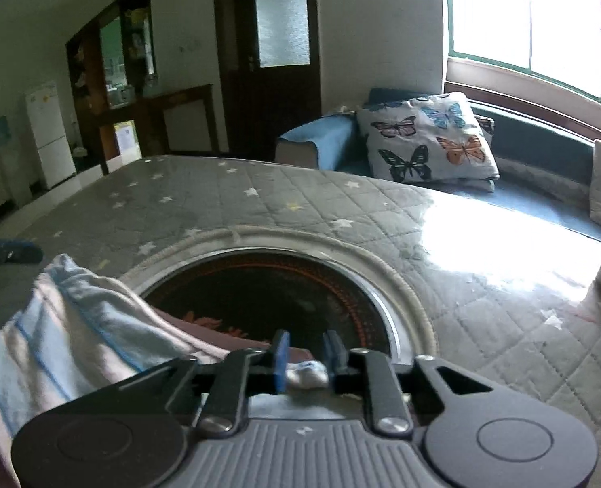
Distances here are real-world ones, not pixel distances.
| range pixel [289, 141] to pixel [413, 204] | 899 mm |
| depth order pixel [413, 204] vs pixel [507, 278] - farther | pixel [413, 204] |
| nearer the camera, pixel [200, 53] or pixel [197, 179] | pixel [197, 179] |
